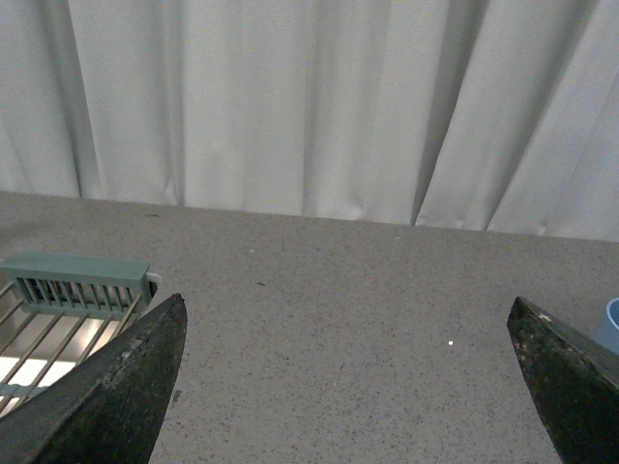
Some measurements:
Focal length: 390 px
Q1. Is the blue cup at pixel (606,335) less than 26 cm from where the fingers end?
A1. no

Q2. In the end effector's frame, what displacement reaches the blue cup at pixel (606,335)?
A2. right 28.9 cm, down 20.6 cm, forward 20.3 cm

